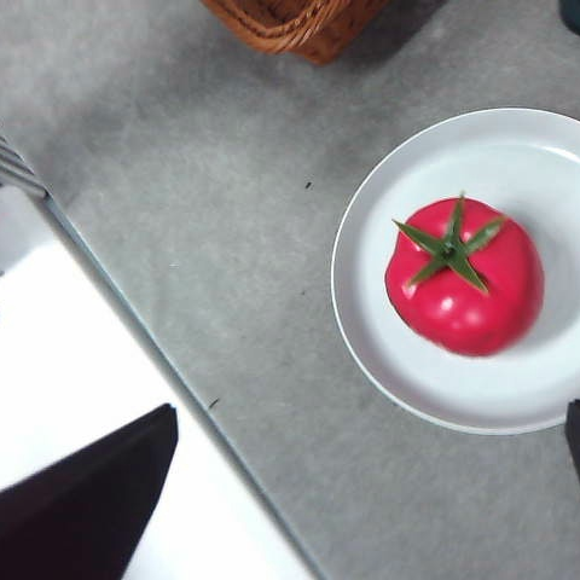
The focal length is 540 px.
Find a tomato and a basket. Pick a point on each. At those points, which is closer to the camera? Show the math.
Tomato: pixel (463, 278), depth ≈ 25.5 cm
Basket: pixel (315, 29), depth ≈ 33.4 cm
Depths: 25.5 < 33.4
Closer to the camera: tomato
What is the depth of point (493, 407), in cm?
29.1
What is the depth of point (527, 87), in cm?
34.2
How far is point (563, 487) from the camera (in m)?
0.28
